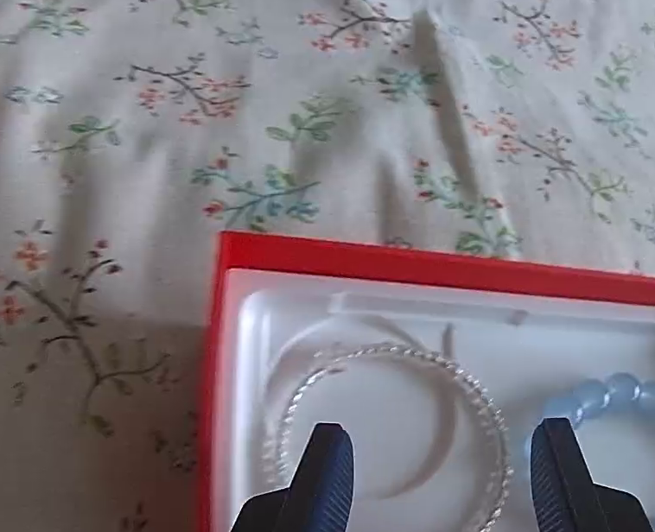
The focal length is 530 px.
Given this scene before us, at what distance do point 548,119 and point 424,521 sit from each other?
0.220 m

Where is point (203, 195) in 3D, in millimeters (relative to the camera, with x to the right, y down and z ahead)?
(-45, -25, 226)

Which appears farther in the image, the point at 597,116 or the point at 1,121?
the point at 597,116

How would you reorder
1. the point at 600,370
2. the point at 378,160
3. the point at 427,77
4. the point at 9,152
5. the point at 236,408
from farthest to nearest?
the point at 427,77, the point at 378,160, the point at 9,152, the point at 600,370, the point at 236,408

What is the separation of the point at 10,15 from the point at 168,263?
0.554ft

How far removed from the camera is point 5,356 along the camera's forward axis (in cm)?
17.9

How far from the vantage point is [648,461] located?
16.4 centimetres

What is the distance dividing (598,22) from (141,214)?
11.90 inches

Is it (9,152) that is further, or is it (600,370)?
(9,152)

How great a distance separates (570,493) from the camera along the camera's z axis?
0.082m

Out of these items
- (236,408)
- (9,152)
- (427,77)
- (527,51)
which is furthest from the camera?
(527,51)

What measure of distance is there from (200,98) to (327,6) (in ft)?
0.330

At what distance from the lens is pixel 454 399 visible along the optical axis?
17.1 cm

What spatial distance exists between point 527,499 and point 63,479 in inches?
5.12

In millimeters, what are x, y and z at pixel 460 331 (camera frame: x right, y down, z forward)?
(38, 19, 181)

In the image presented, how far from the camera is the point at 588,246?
249 millimetres

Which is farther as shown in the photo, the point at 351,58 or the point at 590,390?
the point at 351,58

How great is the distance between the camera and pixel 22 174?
0.213m

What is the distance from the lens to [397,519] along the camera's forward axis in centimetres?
15.2

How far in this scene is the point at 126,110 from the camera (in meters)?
0.244

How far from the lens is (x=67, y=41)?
26.4cm

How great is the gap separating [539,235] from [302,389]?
12.9 centimetres

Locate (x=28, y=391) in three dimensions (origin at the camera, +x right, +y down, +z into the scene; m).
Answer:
(-0.092, 0.037, 0.175)
